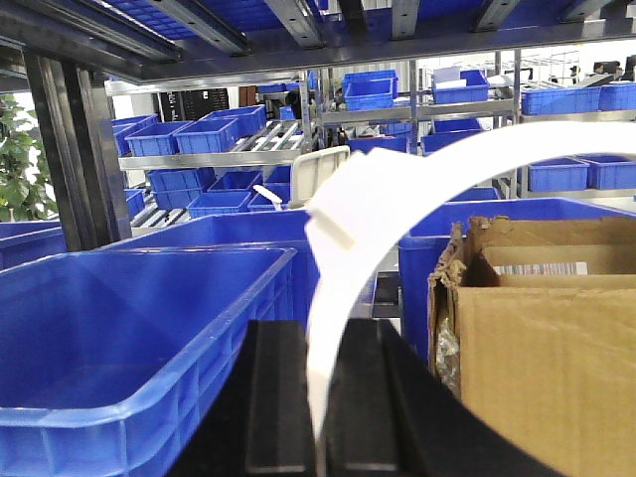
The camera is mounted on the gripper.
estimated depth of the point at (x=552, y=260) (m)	0.475
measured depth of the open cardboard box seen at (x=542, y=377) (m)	0.290
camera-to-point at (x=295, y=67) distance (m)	0.898
